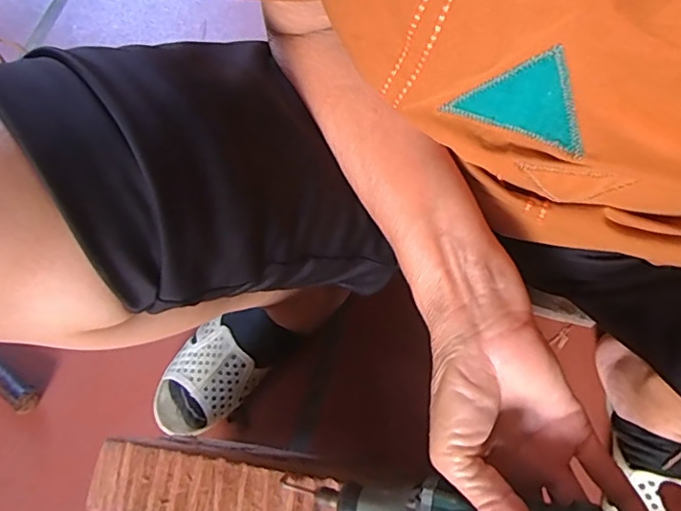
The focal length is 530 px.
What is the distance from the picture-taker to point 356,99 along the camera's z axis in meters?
0.304

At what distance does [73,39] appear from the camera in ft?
2.397

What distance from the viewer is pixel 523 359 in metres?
0.286

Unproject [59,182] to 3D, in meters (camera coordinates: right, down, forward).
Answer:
(-0.105, -0.027, 0.193)

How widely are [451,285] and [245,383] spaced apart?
1.000 feet

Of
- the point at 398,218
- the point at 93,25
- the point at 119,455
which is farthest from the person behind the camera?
the point at 93,25

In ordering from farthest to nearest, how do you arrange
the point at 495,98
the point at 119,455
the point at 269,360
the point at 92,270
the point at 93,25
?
the point at 93,25 → the point at 269,360 → the point at 119,455 → the point at 495,98 → the point at 92,270

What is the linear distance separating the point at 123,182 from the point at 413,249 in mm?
163

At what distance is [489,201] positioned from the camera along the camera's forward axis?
0.333 metres

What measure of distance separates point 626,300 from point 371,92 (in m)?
0.235

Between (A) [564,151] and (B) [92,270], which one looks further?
(A) [564,151]

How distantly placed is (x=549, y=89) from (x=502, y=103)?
2.2 centimetres

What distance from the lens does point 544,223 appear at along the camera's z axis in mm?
320

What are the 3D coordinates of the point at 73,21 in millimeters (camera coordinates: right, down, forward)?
(-389, -340, 737)

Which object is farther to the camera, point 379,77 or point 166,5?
point 166,5

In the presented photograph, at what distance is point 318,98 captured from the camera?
0.307 meters

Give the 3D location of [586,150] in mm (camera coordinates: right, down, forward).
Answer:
(120, -52, 266)

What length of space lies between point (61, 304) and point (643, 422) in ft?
1.626

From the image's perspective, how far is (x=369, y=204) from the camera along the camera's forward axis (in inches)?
12.56

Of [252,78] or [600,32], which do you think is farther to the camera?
[252,78]

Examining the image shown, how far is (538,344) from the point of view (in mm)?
288

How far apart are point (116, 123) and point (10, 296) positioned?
0.078 meters

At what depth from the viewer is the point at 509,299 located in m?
0.294
